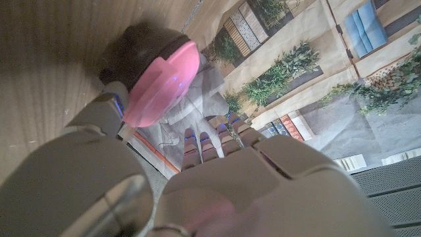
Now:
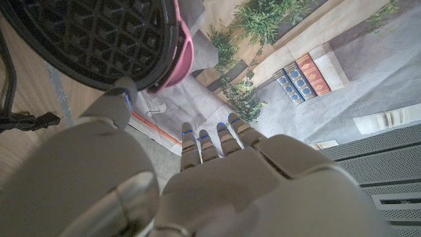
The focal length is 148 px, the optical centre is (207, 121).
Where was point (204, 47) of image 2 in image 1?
[219, 102]
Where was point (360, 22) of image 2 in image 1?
[314, 102]
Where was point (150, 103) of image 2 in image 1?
[165, 136]
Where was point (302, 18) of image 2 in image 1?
[282, 95]
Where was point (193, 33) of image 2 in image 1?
[213, 93]
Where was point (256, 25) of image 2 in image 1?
[255, 94]
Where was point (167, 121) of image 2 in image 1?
[176, 153]
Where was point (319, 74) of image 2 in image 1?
[295, 128]
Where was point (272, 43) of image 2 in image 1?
[264, 106]
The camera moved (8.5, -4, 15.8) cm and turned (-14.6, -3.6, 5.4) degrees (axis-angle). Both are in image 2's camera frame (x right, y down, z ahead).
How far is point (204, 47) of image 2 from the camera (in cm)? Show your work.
In image 1: (219, 102)
Lens distortion: small, but non-square pixels can throw off triangulation
Depth ≈ 42.7 cm
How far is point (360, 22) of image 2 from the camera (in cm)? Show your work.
In image 1: (314, 102)
Lens distortion: small, but non-square pixels can throw off triangulation
Depth ≈ 30.3 cm
